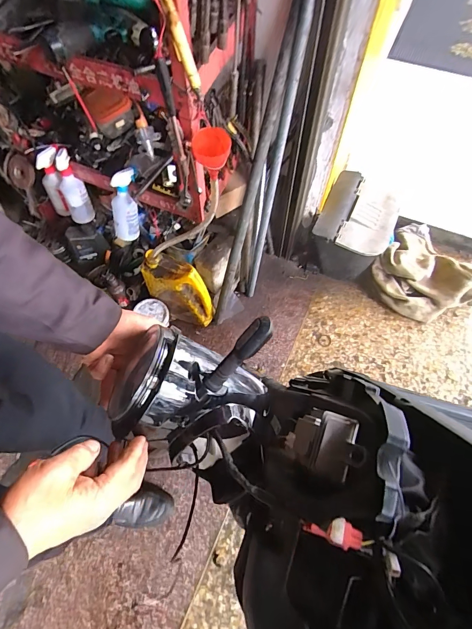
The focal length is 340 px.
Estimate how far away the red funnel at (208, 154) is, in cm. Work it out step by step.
Opposite edges: (211, 126), (211, 175)
True span ≈ 10.6 cm
Apparent span = 175 - 126 = 49 px
Depth = focal length * true span / apparent span = 340 * 10.6 / 49 = 73.6 cm
